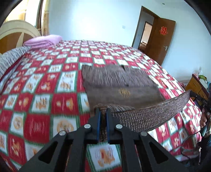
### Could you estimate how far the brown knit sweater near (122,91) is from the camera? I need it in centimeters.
34.5

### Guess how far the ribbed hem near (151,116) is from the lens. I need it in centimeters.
12.3

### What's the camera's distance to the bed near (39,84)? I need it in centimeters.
28.3

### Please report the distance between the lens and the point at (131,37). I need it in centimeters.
202.9

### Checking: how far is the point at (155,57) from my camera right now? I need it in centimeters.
217.9

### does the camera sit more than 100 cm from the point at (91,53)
no

